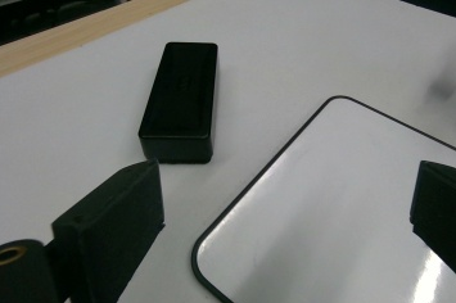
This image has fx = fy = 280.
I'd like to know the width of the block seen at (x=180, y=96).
4.8 centimetres
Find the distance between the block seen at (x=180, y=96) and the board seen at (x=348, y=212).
15.0 centimetres
